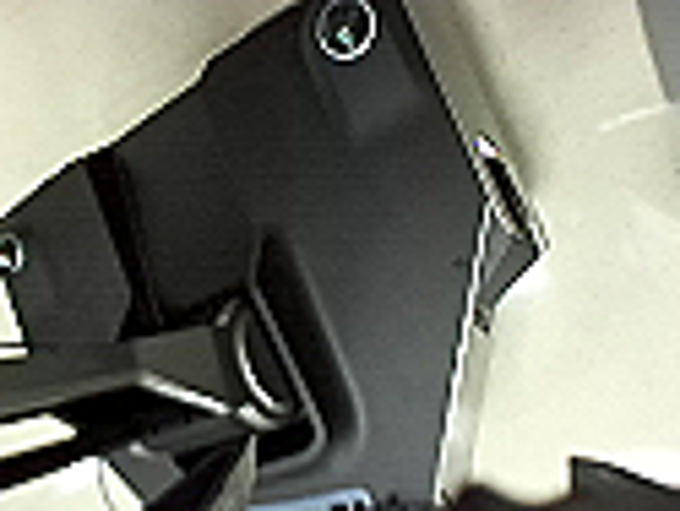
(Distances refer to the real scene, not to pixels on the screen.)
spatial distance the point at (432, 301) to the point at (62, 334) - 49.5 centimetres
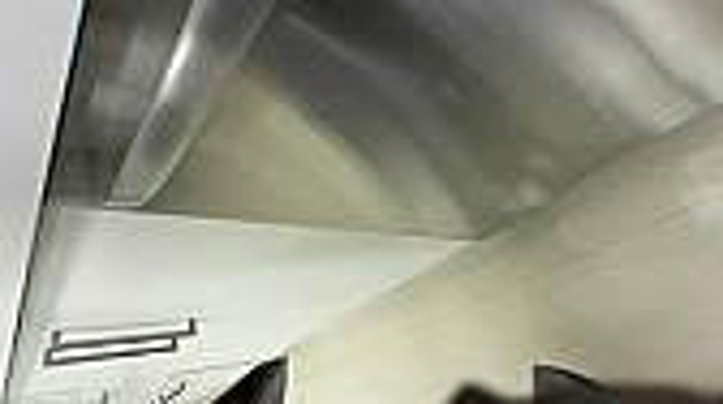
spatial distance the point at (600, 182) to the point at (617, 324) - 27.0 centimetres
